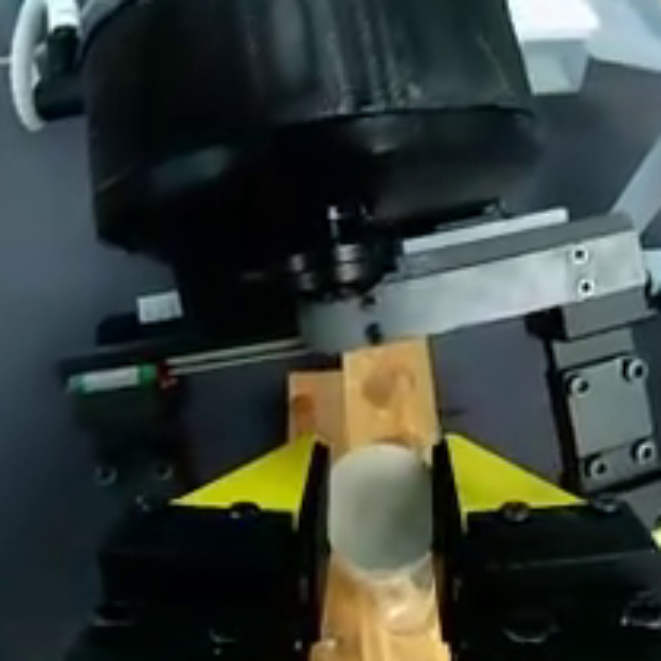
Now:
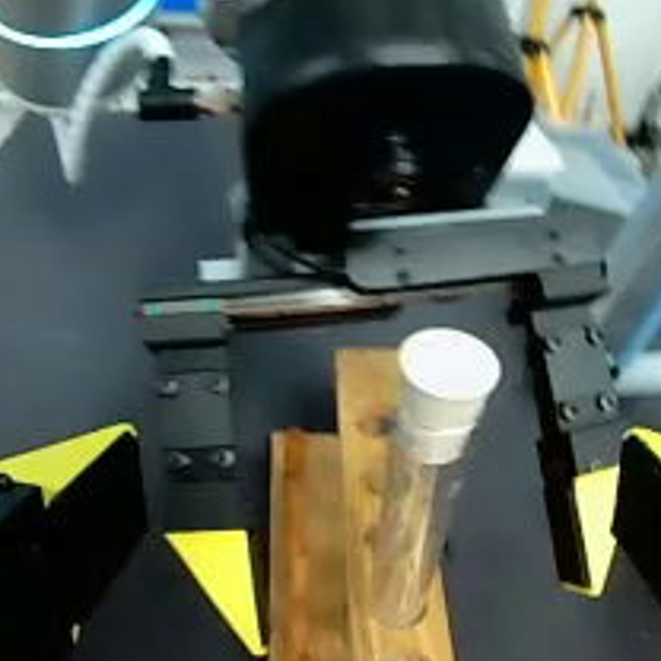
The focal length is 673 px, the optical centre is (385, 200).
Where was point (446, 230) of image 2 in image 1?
[432, 265]
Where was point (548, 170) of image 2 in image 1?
[581, 29]
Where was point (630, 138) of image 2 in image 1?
out of view
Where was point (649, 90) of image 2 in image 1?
out of view
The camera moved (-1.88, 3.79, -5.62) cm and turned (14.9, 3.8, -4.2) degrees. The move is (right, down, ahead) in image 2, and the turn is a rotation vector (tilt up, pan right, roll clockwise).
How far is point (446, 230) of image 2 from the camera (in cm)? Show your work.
Match in image 1: (432, 265)
Lens distortion: small
With the camera's turn undone = (432, 265) rotated by (-14.9, -3.8, 4.2) degrees = (377, 452)
Disparity in y = 452 - 230 = 222 px
Pixels from centre = 452 - 200 = 252 px
Depth = (focal length * move down - pixels from centre * move ahead) / disparity = (673 * 3.79 - 252 * (-5.62)) / 222 = (2550.67 - (-1416.24)) / 222 = 3966.91 / 222 = 17.9 cm
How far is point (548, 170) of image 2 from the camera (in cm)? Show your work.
Match in image 1: (581, 29)
Lens distortion: too large to triangulate
Depth by eye ≈ 56.0 cm
